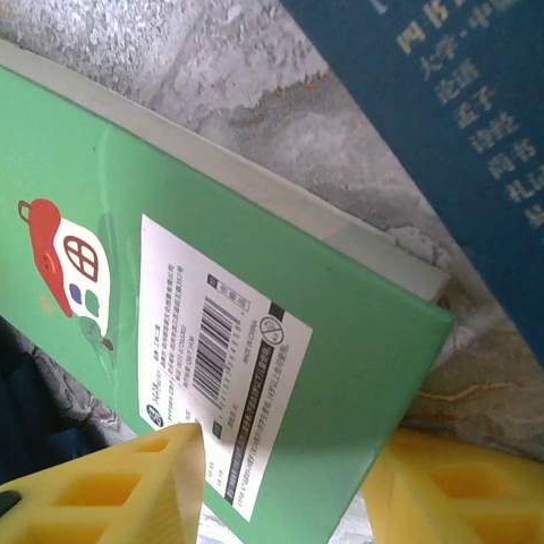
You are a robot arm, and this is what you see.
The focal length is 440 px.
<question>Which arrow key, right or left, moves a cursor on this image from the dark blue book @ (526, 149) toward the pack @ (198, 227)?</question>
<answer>left</answer>
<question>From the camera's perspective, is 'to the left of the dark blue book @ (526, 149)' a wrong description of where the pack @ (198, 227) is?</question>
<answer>no</answer>
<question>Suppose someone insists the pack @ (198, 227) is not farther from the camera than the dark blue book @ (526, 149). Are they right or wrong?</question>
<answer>wrong</answer>
